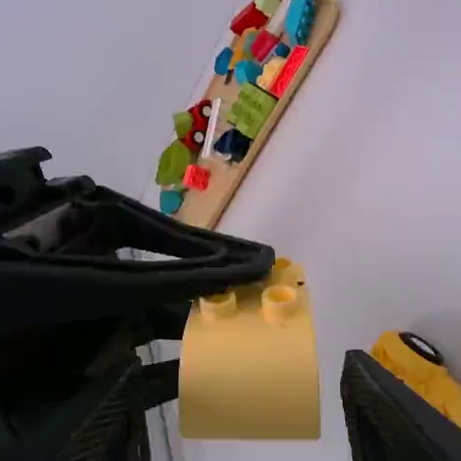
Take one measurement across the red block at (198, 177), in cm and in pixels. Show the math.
Physical size ≈ 3.6 cm
Edges: (184, 173), (207, 180)
Apparent size = √((207 − 184)² + (180 − 173)²) = 24 px
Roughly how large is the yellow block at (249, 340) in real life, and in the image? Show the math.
Physical size ≈ 3.7 cm
Edges: (249, 285), (249, 438)
Apparent size = 438 − 285 = 153 px
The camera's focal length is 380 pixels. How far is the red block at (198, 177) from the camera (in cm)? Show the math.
Distance = focal length × physical size ÷ apparent size = 380 × 3.6 ÷ 24 = 57.0 cm
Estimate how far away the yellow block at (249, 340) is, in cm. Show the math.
Distance = focal length × physical size ÷ apparent size = 380 × 3.7 ÷ 153 = 9.2 cm
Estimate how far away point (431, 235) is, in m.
0.260
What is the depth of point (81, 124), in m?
0.771
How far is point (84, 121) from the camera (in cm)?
77.0
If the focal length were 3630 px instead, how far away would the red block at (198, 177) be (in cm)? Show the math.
Distance = focal length × physical size ÷ apparent size = 3630 × 3.6 ÷ 24 = 544.5 cm
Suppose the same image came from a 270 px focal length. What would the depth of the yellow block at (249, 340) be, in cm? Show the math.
Distance = focal length × physical size ÷ apparent size = 270 × 3.7 ÷ 153 = 6.5 cm
